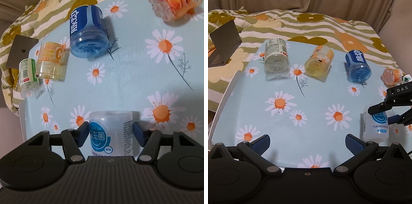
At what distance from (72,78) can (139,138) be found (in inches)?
7.27

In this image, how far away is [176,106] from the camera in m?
0.14

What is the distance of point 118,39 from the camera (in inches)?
7.13

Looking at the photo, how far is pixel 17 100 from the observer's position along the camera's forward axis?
33.97 inches

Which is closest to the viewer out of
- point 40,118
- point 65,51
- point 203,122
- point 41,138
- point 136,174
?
point 136,174

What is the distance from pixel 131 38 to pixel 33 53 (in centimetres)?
35.1

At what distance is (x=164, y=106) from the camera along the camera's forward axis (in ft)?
0.49

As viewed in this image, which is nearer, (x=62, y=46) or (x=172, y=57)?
(x=172, y=57)

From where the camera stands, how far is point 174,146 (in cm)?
6.1

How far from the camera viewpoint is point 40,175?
0.04 meters

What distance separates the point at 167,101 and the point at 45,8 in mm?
1011

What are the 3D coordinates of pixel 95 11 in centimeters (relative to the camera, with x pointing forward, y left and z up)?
(15.4, 1.3, 15.1)

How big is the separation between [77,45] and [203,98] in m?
0.20

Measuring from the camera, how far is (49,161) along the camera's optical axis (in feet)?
0.17

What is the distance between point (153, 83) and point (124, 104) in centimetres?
5.5

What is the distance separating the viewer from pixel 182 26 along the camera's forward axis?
122 millimetres

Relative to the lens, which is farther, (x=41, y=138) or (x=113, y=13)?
(x=113, y=13)

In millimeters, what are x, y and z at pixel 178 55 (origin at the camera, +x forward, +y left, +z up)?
(134, -111, 68)

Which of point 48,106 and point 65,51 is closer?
point 65,51

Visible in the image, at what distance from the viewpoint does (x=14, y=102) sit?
0.90 m

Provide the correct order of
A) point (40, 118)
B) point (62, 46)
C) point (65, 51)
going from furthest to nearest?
point (40, 118) → point (65, 51) → point (62, 46)

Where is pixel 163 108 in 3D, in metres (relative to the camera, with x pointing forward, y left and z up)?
(0.151, -0.088, -0.010)
